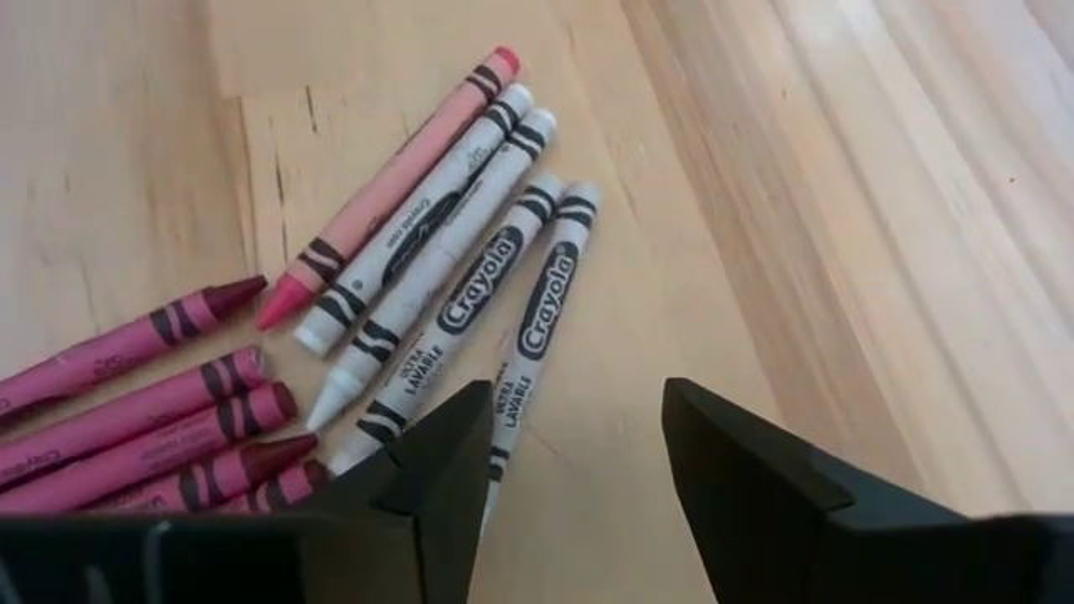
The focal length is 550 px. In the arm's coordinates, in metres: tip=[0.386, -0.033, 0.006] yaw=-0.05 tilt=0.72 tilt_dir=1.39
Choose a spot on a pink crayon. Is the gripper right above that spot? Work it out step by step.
Pink crayon: at (395, 185)
Where the gripper would land: (574, 408)
Offset right in the image: about -0.043 m
Offset up in the image: about 0.051 m
Image right, in the arm's axes = (cos(yaw), sin(yaw)) = (cos(-0.05), sin(-0.05)) = (0.999, -0.050)
Image up, in the arm's axes = (-sin(yaw), cos(yaw)) = (0.050, 0.999)
Move = offset right * image right + offset up * image up = -0.043 * (0.999, -0.050) + 0.051 * (0.050, 0.999) = (-0.040, 0.053) m
New position = tip + move = (0.386, -0.033) + (-0.040, 0.053) = (0.346, 0.020) m
Length of the move = sqrt((-0.040)^2 + 0.053^2) = 0.066 m
Lined up (within 0.02 m)? 0.066 >= 0.02, so no
